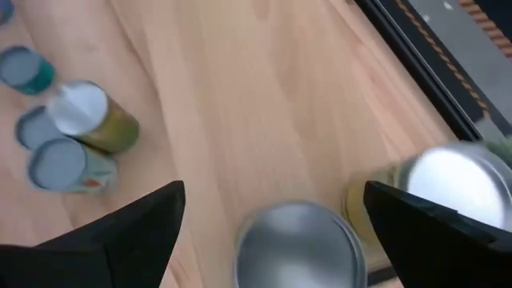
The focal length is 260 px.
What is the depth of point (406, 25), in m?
1.468
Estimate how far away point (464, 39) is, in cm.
146.4
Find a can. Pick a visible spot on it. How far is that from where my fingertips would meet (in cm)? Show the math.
Where the fingertips would meet: pixel (279, 189), depth: about 10.9 cm
Can: pixel (70, 169), depth: about 29.2 cm
Forward = object depth - fingertip depth = 29.2 - 10.9 = 18.3 cm
Right of the fingertips: about -21.9 cm
Down from the fingertips: about 0.8 cm
Total distance = sqrt(forward^2 + right^2 + down^2) = sqrt(18.3^2 + (-21.9)^2 + 0.8^2) = 28.6 cm
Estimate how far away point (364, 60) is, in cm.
44.0
